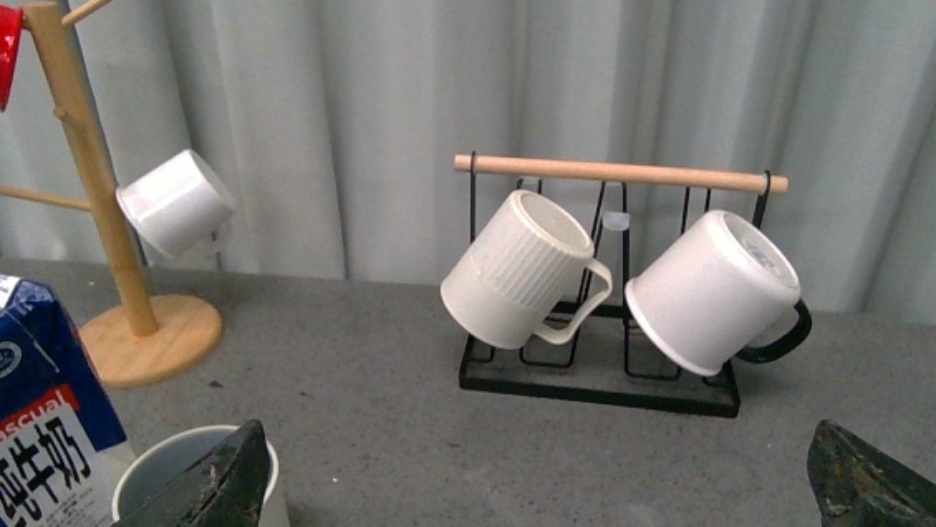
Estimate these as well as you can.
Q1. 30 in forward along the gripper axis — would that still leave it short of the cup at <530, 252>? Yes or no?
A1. no

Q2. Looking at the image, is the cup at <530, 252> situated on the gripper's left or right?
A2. right

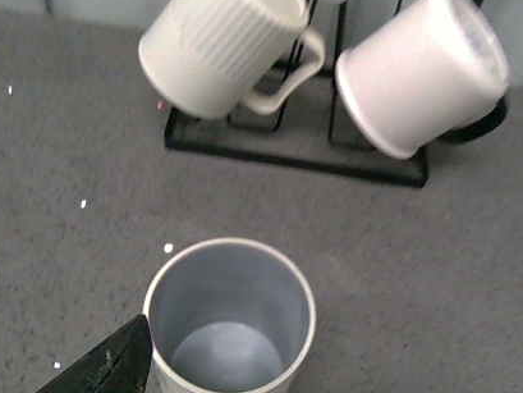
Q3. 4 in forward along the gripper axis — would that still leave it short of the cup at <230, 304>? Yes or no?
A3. yes

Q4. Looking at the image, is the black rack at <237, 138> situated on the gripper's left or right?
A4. left

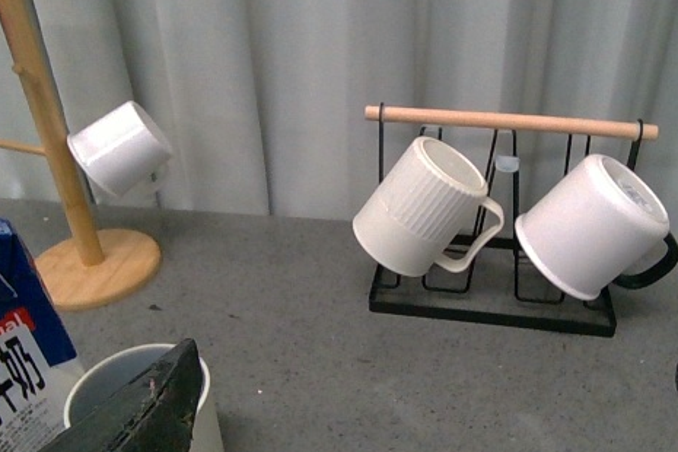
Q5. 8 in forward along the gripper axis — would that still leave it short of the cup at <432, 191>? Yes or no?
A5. yes

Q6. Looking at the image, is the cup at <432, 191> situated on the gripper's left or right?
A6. right

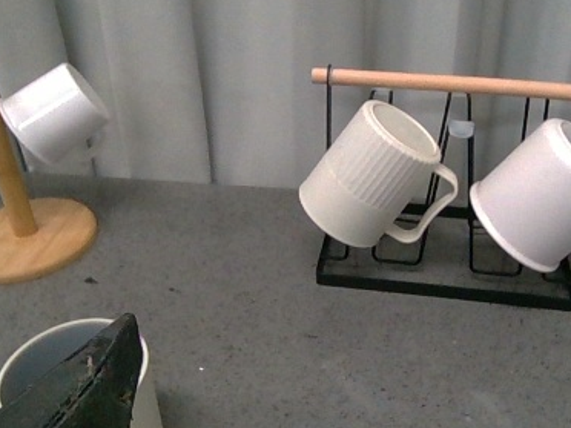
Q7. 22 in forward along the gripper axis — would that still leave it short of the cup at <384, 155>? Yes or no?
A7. no

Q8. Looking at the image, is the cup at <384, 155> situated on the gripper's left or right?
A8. right

